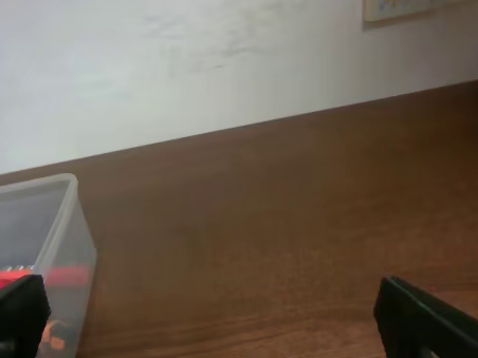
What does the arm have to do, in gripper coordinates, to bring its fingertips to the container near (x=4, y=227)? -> 21.1cm left, 13.3cm down, 22.2cm forward
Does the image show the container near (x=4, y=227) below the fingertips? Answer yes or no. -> no
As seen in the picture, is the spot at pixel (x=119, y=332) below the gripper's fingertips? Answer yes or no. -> yes
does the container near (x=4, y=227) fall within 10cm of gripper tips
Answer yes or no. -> no
